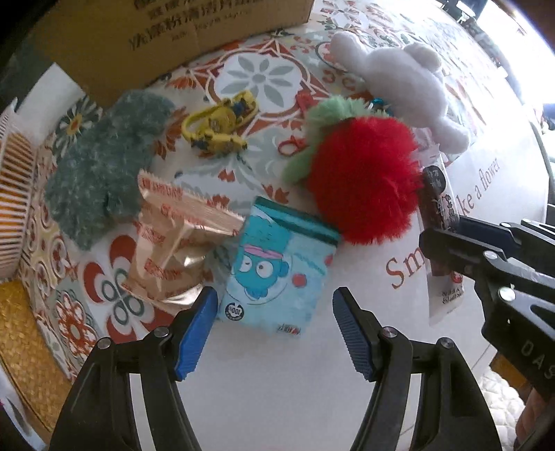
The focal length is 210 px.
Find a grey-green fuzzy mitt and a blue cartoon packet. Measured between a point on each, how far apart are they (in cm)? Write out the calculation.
Grey-green fuzzy mitt: at (99, 166), depth ≈ 10.5 cm
Blue cartoon packet: at (286, 252), depth ≈ 11.2 cm
Difference in the image plane ≈ 14.0 cm
Depth difference = 11.2 - 10.5 = 0.7 cm
Straight-line distance = √(difference in the image plane² + depth difference²) = √(14.0² + 0.7²) = 14.0 cm
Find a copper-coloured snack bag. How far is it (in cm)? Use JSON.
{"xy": [182, 227], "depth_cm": 10.3}
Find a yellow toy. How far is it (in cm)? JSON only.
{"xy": [212, 136], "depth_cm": 12.0}
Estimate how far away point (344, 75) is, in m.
0.148
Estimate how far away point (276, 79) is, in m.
0.144
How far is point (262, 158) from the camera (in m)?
0.141
